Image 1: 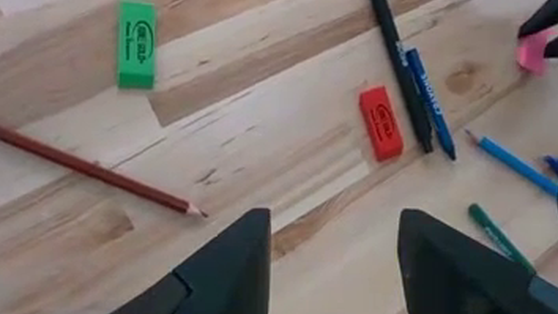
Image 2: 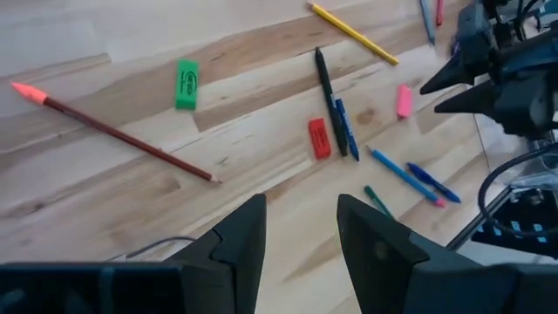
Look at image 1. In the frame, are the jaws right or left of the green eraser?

Right.

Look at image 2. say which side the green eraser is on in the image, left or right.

Left.

